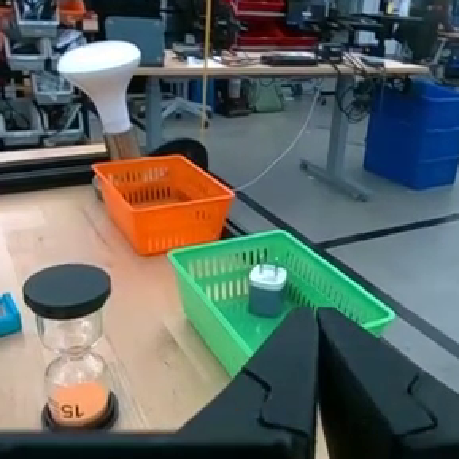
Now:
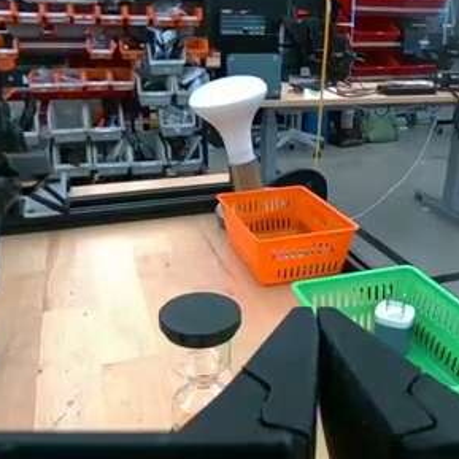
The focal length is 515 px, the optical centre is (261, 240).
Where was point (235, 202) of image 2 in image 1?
[112, 172]
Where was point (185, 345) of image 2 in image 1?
[52, 317]
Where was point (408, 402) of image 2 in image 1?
on the gripper
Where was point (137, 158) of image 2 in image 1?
[9, 127]
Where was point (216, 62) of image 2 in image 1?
[94, 25]
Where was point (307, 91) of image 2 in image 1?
[191, 59]
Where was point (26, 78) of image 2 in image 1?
out of view
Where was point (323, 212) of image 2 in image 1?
[201, 180]
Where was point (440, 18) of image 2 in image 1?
out of view
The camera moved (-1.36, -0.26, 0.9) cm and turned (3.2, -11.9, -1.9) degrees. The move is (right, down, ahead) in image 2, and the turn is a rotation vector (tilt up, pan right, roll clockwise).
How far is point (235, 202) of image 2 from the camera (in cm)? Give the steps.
Same point in image 1: (112, 172)
Lens distortion: small
Without the rotation = (112, 172) rotated by (-3.2, 11.9, 1.9) degrees = (225, 200)
Parallax in x = 225 - 235 = -10 px
Pixels from centre = 225 - 261 = -36 px
Depth = (focal length * move right - pixels from centre * move ahead) / parallax = (515 * (-1.36) - (-36) * 0.9) / (-10) = (-700.4 - (-32.4)) / (-10) = -668 / (-10) = 66.8 cm
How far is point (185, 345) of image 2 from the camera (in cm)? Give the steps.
Same point in image 1: (52, 317)
Lens distortion: small
Without the rotation = (52, 317) rotated by (-3.2, 11.9, 1.9) degrees = (164, 336)
Parallax in x = 164 - 185 = -21 px
Pixels from centre = 164 - 261 = -97 px
Depth = (focal length * move right - pixels from centre * move ahead) / parallax = (515 * (-1.36) - (-97) * 0.9) / (-21) = (-700.4 - (-87.3)) / (-21) = -613.1 / (-21) = 29.2 cm
